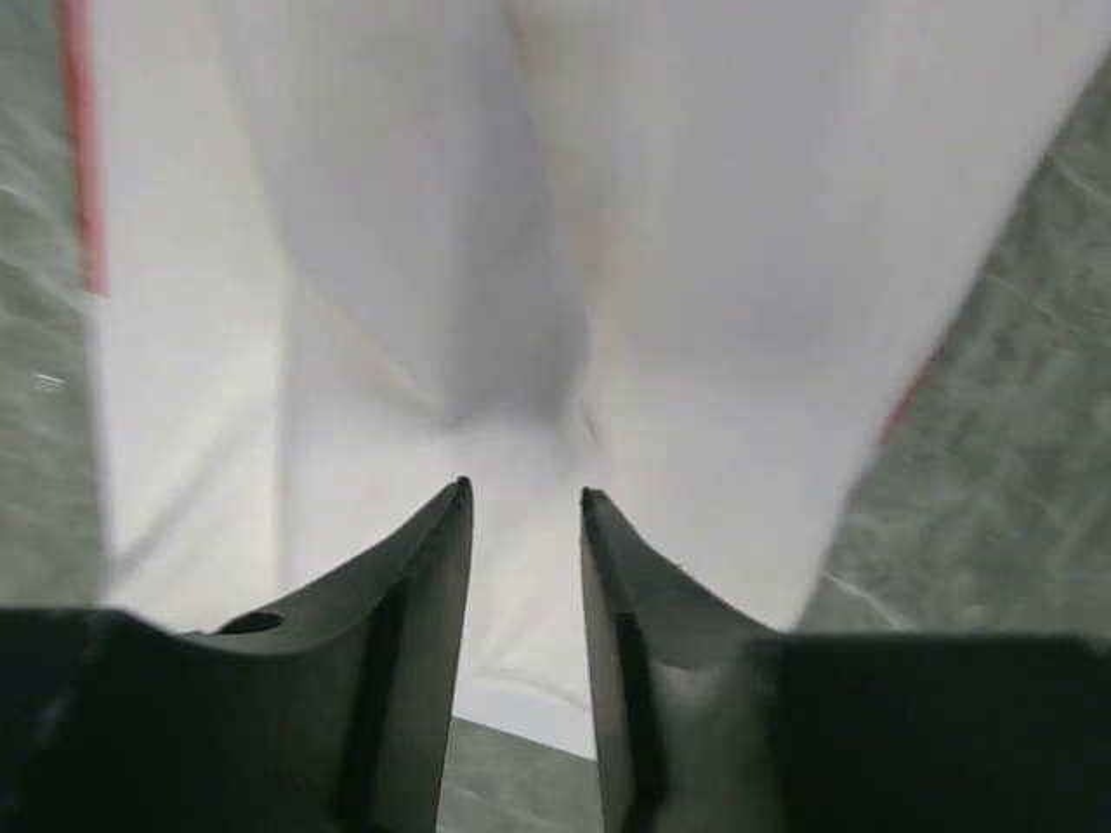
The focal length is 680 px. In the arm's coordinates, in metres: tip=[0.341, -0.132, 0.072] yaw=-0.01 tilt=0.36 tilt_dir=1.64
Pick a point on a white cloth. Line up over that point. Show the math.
White cloth: at (695, 209)
Spot straight below the gripper: (542, 377)
Error right in the image ≈ 0.040 m
Error up in the image ≈ 0.050 m
Image right, in the arm's axes = (cos(yaw), sin(yaw)) = (cos(-0.01), sin(-0.01)) = (1.000, -0.010)
Image up, in the arm's axes = (-sin(yaw), cos(yaw)) = (0.010, 1.000)
Move = error right × image right + error up × image up = 0.040 × (1.000, -0.010) + 0.050 × (0.010, 1.000) = (0.041, 0.050) m
New position = tip + move = (0.341, -0.132) + (0.041, 0.050) = (0.382, -0.082) m
Distance to move = √(0.041² + 0.050²) = 0.065 m
Already lined up (within 0.02 m)? 0.065 ≥ 0.02, so no
